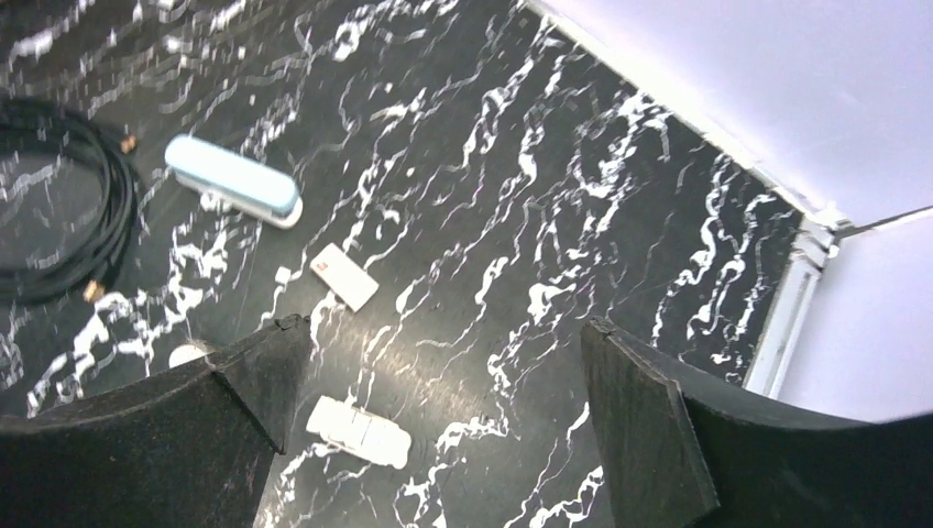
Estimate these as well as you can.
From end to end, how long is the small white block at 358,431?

Roughly 83 mm

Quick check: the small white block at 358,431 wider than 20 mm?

Yes

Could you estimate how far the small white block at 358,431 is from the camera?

Roughly 382 mm

